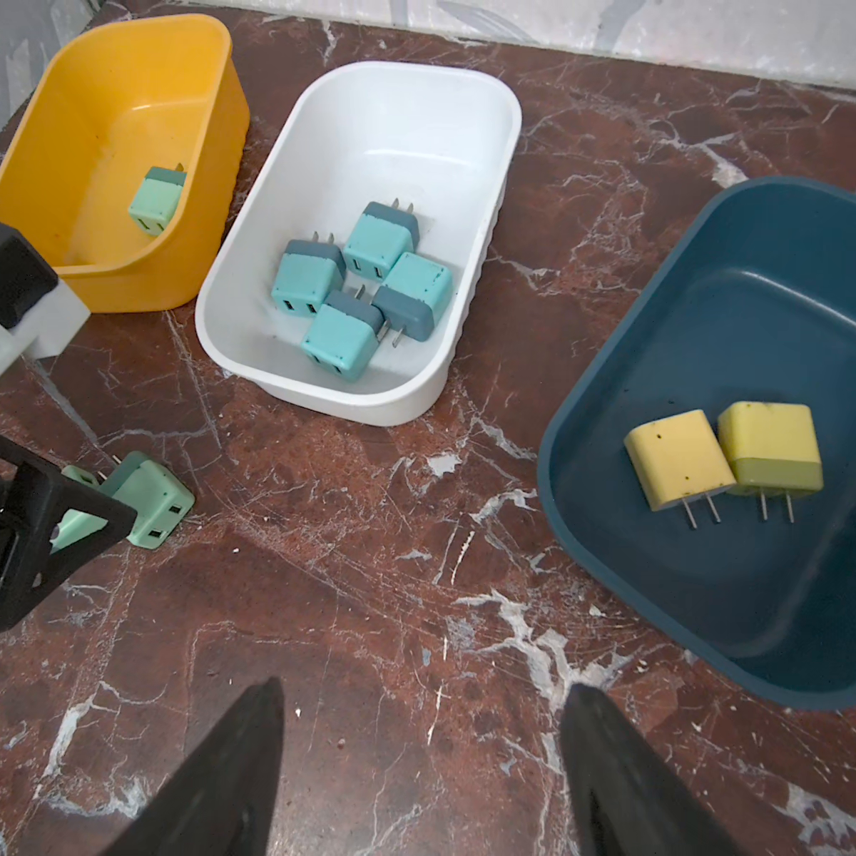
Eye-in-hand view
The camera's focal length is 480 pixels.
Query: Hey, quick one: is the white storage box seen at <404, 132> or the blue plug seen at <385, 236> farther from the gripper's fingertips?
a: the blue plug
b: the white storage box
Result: b
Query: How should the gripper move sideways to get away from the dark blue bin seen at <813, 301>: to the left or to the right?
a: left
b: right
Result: a
